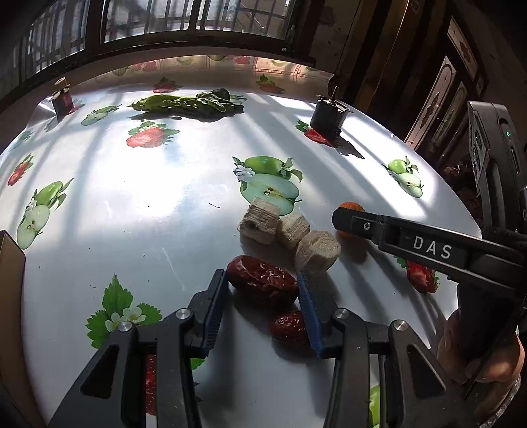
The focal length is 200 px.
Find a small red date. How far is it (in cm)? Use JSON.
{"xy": [266, 284], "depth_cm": 11.0}
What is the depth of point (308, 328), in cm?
8.5
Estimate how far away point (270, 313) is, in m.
0.122
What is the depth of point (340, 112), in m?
0.287
